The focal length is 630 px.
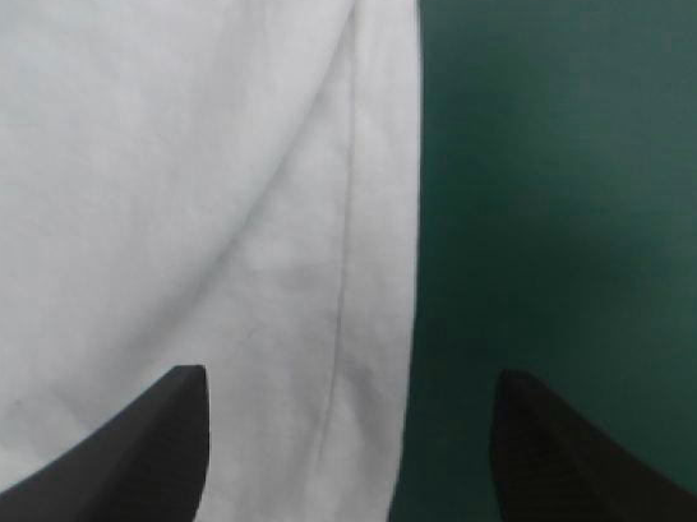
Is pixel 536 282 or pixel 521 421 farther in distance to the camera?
pixel 536 282

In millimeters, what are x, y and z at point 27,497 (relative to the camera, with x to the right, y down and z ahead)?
(-38, 28, 75)

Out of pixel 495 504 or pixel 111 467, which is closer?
pixel 111 467

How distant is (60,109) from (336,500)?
11.6 cm

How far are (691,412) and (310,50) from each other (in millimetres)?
116

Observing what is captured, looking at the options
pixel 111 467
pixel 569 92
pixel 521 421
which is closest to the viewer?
pixel 111 467

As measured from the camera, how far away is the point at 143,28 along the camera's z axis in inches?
5.42

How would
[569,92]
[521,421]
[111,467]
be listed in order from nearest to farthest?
[111,467]
[521,421]
[569,92]

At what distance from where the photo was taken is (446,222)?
0.142 m

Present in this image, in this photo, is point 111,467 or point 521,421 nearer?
point 111,467

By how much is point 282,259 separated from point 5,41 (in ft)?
0.261

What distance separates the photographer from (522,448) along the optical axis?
10.4cm

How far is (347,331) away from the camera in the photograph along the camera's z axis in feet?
0.493

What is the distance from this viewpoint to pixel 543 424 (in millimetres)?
97

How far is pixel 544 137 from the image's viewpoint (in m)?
0.134

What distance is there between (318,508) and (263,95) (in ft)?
0.337

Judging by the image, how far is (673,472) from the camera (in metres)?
0.150

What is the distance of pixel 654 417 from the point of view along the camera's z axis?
0.146 meters

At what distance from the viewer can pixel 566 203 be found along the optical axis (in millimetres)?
136

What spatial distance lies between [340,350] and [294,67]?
0.066 meters

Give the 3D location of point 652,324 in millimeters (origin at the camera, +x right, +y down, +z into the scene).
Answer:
(67, 14, 140)

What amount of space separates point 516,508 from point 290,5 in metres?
0.106

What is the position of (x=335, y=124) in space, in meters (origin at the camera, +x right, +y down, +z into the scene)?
(-0.003, -0.030, 0.138)
